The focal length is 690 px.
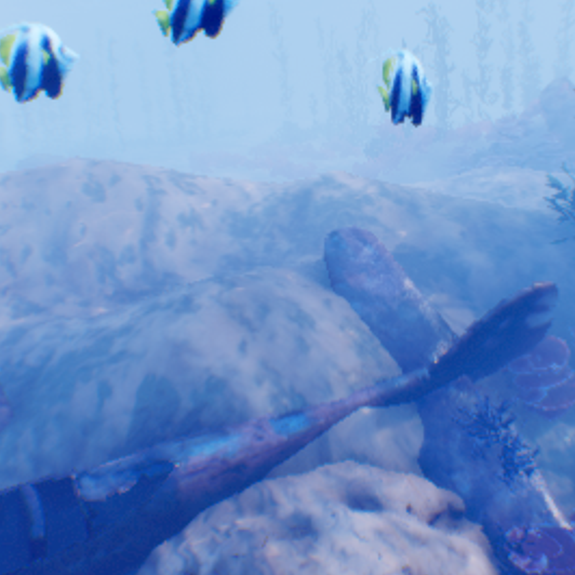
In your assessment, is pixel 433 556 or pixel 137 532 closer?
pixel 433 556

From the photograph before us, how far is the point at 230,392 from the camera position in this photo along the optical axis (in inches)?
313

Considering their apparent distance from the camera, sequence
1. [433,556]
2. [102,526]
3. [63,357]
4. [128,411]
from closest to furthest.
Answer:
1. [433,556]
2. [102,526]
3. [128,411]
4. [63,357]

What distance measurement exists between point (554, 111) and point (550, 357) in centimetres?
1544

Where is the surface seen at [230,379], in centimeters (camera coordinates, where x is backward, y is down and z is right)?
(-803, 98, -58)

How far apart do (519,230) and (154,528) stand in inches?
308

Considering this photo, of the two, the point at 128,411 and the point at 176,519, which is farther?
the point at 128,411

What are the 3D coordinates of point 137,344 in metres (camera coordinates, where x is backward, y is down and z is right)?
(-8.64, 0.62, -1.70)

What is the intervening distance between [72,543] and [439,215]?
798cm

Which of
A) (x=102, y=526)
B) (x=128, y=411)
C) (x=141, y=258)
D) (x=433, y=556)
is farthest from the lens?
(x=141, y=258)

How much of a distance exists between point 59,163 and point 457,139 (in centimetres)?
1739

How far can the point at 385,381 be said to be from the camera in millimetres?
8254

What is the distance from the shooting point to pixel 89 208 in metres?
12.7

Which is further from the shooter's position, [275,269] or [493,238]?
[493,238]

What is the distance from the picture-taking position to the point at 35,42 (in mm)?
5452

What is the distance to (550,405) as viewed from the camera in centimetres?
905

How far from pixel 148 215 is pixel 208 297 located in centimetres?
444

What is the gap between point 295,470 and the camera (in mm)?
7707

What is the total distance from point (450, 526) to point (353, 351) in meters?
2.25

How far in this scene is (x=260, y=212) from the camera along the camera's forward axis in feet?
42.2

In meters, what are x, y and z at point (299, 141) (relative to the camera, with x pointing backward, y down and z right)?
(-41.37, -8.94, 0.88)

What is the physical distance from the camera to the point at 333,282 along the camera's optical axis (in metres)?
9.44

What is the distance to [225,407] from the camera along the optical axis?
789 cm
